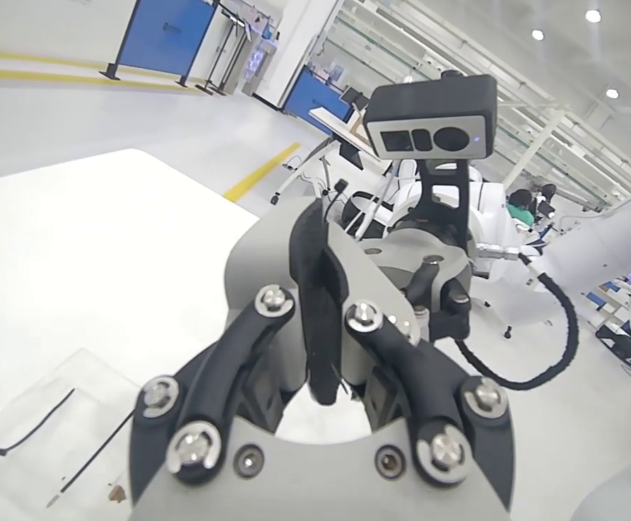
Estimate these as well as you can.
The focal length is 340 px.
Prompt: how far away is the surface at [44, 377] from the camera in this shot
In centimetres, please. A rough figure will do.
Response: 29 cm

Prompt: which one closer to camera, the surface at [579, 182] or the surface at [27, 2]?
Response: the surface at [27, 2]

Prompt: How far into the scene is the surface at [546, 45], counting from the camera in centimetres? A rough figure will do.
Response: 431 cm

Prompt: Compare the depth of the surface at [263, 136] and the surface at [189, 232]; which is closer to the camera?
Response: the surface at [189, 232]

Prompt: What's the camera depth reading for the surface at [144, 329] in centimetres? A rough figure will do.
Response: 38 cm

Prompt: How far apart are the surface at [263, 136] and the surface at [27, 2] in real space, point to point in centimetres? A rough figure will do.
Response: 236 cm

